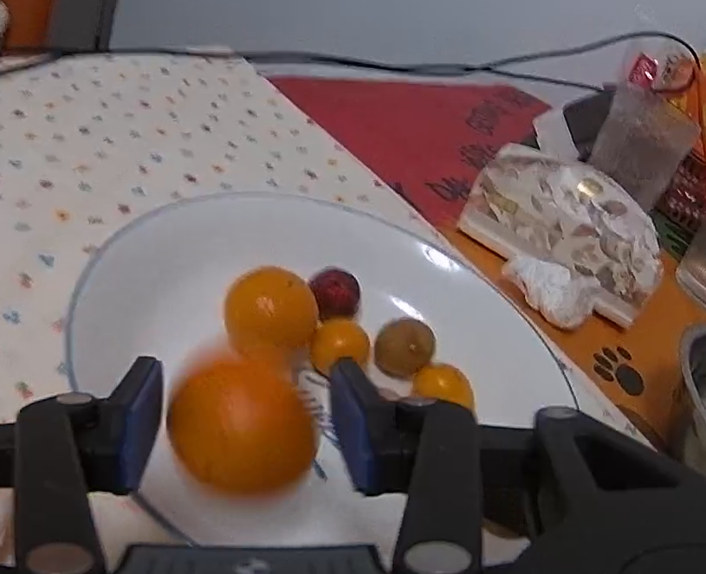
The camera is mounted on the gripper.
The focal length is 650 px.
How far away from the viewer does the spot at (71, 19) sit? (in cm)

156.8

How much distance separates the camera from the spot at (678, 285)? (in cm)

52.1

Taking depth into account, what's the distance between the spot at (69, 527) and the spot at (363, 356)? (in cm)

21.1

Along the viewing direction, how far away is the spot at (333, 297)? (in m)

0.292

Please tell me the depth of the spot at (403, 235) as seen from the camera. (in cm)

32.3

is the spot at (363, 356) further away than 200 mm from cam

Yes.

